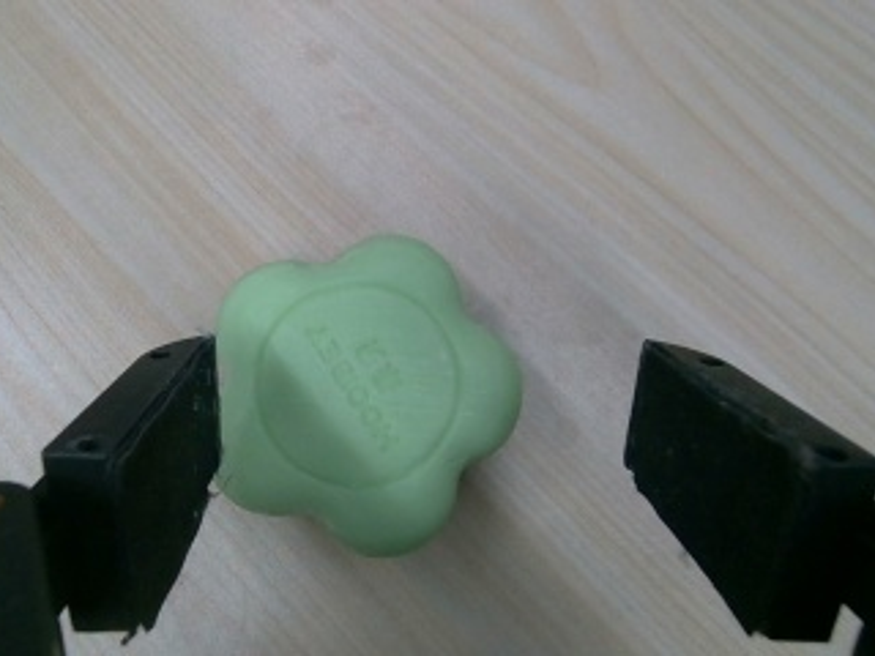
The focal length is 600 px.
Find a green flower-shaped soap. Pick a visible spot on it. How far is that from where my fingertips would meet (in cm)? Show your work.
Where the fingertips would meet: pixel (412, 362), depth ≈ 11.2 cm
Green flower-shaped soap: pixel (373, 381), depth ≈ 11.3 cm
Forward = object depth - fingertip depth = 11.3 - 11.2 = 0.1 cm
Right of the fingertips ≈ -0.7 cm
Down from the fingertips ≈ 0.4 cm
Distance = sqrt(forward^2 + right^2 + down^2) = sqrt(0.1^2 + (-0.7)^2 + 0.4^2) = 0.8 cm
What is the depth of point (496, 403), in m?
0.116
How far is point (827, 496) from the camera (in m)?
0.063
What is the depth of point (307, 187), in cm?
15.8
